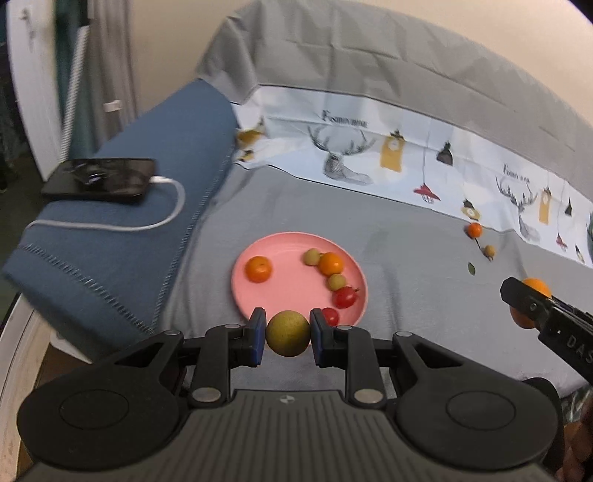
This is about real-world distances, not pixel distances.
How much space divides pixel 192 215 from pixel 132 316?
209 mm

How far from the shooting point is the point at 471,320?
406mm

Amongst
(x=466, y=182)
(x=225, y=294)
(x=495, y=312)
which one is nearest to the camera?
(x=225, y=294)

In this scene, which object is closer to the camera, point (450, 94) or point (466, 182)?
point (450, 94)

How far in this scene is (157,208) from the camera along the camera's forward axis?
1.013 ft

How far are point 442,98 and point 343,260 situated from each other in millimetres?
567

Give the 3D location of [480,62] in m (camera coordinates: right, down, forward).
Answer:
(0.549, -0.533, 0.513)

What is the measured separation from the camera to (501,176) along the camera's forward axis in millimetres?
669

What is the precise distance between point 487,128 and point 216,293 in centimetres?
85.5

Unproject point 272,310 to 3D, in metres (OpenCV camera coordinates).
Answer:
(-0.024, 0.088, 0.386)

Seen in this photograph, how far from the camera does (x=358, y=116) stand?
64.9cm

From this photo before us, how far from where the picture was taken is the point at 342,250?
0.45 m

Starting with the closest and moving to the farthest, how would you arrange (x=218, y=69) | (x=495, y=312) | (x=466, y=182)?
(x=495, y=312) < (x=218, y=69) < (x=466, y=182)

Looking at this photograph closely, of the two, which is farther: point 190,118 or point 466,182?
point 466,182

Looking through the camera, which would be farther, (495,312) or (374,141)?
(374,141)

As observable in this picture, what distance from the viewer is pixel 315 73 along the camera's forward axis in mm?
599

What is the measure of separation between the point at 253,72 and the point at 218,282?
1.698ft

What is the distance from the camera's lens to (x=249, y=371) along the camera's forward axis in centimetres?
32.5

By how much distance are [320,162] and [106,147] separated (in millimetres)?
485

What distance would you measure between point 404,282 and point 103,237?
45.5 cm

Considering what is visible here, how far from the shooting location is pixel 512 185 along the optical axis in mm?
660

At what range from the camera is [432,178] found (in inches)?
26.71

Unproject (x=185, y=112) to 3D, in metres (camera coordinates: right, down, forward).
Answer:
(-0.206, -0.268, 0.473)
